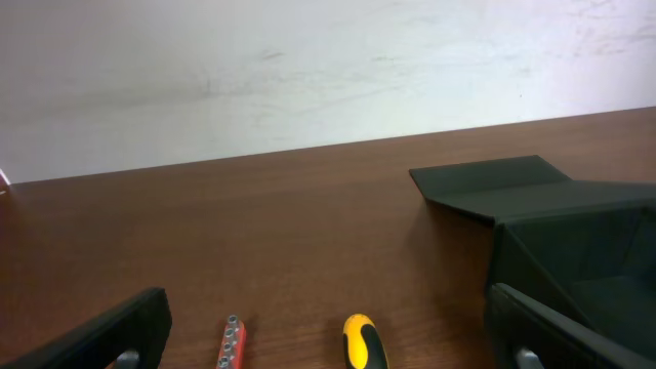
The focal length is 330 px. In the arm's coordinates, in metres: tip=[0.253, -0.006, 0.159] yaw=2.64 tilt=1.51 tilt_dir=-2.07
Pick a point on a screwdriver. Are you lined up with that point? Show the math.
Screwdriver: at (365, 354)
Where the gripper would land, going straight down: below the image
Offset right in the image ≈ 0.013 m
Offset up in the image ≈ 0.079 m
Image right, in the arm's axes = (cos(yaw), sin(yaw)) = (cos(2.64), sin(2.64)) = (-0.877, 0.481)
Image up, in the arm's axes = (-sin(yaw), cos(yaw)) = (-0.481, -0.877)
Move = offset right * image right + offset up * image up = 0.013 * (-0.877, 0.481) + 0.079 * (-0.481, -0.877) = (-0.049, -0.063) m
Goal = tip + move = (0.253, -0.006) + (-0.049, -0.063) = (0.204, -0.069) m
Length of the move = sqrt((-0.049)^2 + (-0.063)^2) = 0.080 m
Lined up (within 0.02 m)? 0.080 >= 0.02, so no
